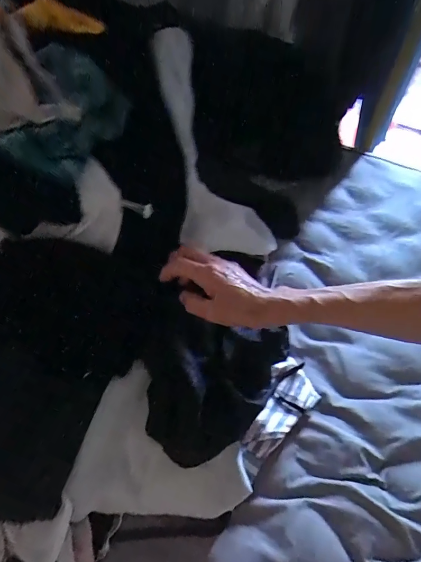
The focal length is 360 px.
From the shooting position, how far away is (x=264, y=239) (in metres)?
0.712

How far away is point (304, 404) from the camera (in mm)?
555

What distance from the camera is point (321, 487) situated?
1.689ft

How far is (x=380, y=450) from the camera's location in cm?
54.4

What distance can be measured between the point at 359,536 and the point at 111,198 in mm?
608

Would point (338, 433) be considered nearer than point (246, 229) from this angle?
Yes

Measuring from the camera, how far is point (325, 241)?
2.657 ft

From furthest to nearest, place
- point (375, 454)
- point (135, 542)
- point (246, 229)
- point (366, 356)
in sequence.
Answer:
point (246, 229)
point (366, 356)
point (375, 454)
point (135, 542)

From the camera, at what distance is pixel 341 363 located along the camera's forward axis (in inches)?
24.65

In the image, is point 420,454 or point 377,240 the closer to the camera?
point 420,454

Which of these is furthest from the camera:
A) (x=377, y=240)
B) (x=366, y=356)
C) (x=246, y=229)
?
(x=377, y=240)

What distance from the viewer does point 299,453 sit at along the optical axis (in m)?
0.540

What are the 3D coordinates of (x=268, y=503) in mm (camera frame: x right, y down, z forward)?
(82, 313, 499)

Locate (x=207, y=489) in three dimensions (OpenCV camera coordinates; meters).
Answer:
(-0.005, 0.275, 0.469)

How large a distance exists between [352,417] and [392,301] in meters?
0.304

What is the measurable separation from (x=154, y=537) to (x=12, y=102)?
0.617 metres

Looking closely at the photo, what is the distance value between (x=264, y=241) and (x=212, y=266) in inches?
13.22

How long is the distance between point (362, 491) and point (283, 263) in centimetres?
42.1

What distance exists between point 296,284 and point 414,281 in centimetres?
36.2

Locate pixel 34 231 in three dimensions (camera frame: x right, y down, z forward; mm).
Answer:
(-248, -69, 499)

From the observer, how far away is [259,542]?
0.474 metres

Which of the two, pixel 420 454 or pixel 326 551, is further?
pixel 420 454

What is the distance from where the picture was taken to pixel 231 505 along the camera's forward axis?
0.475 m
